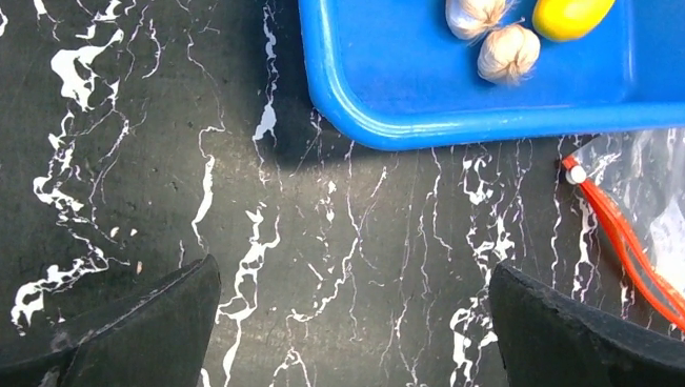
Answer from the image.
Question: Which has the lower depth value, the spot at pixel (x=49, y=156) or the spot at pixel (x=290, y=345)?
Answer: The spot at pixel (x=49, y=156)

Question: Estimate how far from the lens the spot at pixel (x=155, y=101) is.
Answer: About 31.4 centimetres

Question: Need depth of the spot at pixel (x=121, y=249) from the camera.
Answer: About 30.6 centimetres

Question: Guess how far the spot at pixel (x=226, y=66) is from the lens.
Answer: About 32.9 centimetres

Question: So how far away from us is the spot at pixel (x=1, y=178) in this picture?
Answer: About 28.5 centimetres

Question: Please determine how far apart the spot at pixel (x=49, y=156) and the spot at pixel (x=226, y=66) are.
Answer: About 12.8 centimetres

